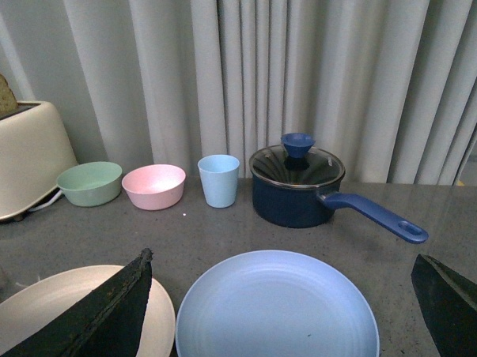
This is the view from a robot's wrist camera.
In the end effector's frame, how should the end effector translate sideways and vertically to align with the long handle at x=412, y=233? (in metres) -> Right: 0.181 metres and down: 0.158 metres
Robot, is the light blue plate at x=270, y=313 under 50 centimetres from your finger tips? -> Yes
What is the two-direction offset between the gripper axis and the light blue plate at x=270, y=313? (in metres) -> Right: 0.012 metres and down: 0.251 metres
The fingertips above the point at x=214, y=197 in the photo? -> No
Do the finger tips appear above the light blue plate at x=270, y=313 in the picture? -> Yes
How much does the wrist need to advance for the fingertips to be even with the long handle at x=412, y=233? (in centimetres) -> 22.4 centimetres
